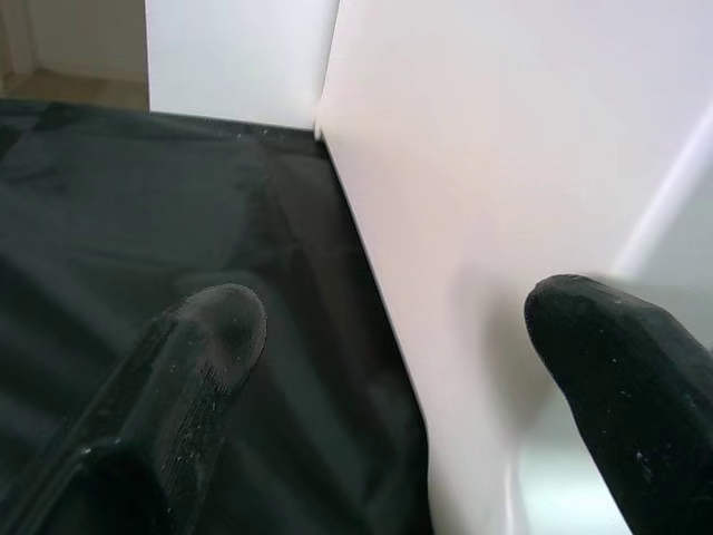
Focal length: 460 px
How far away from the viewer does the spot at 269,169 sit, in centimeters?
Roughly 41.3 cm from the viewpoint.

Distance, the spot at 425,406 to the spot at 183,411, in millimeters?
I'd say 149 mm.

